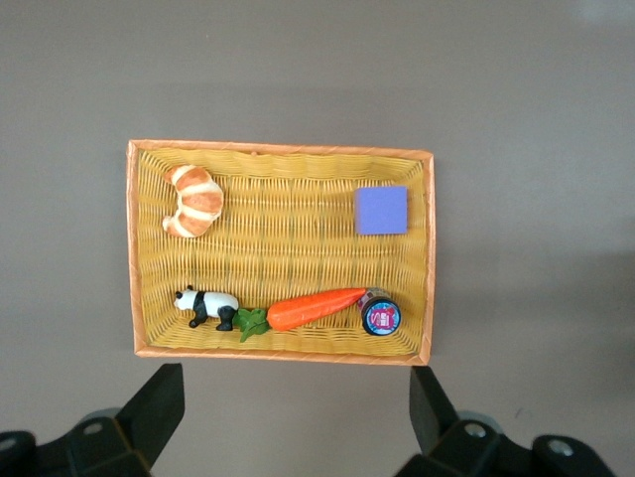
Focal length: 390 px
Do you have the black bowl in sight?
Nope
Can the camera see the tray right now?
Yep
